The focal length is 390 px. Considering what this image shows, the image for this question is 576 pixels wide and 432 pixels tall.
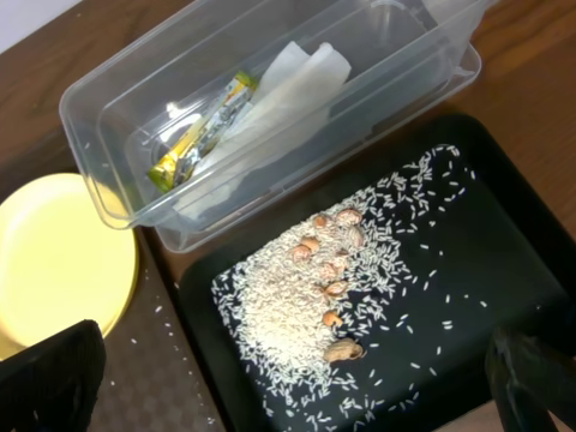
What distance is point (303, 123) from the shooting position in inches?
10.71

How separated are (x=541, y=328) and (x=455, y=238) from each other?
0.289 feet

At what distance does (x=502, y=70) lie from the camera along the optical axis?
1.093 ft

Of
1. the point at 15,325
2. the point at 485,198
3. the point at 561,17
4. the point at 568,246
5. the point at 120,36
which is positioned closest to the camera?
the point at 568,246

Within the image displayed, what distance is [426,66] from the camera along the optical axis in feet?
0.980

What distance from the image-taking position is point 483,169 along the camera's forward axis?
0.315m

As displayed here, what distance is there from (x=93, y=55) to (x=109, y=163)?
20.4 centimetres

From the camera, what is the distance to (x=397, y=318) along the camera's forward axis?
30.7cm

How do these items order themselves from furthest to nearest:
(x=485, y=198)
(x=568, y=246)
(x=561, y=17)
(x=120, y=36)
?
(x=120, y=36) > (x=561, y=17) > (x=485, y=198) > (x=568, y=246)

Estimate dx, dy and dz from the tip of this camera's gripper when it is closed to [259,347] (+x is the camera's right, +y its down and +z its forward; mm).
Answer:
(-24, 76, 232)

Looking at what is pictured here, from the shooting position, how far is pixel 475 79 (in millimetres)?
336

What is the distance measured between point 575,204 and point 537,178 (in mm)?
33

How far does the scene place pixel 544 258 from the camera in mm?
292

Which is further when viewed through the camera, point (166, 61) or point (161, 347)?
point (161, 347)

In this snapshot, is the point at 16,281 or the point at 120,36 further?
the point at 120,36

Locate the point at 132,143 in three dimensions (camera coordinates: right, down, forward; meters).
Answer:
(-0.145, -0.068, 0.362)

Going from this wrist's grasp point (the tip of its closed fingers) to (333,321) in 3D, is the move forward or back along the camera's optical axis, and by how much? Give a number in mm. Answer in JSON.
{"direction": "forward", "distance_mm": 222}

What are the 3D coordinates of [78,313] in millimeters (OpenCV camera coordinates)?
(-198, 92, 367)

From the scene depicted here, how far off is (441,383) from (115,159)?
0.315 meters

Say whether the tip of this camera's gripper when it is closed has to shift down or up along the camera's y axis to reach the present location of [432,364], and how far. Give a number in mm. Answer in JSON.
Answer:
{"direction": "down", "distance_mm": 78}

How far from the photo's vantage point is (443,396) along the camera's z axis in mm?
289

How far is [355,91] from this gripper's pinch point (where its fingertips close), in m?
0.202

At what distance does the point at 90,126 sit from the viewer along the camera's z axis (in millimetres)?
315

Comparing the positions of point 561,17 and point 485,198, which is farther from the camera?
point 561,17

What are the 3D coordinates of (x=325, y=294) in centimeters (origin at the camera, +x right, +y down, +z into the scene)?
(3.1, 6.5, 32.3)
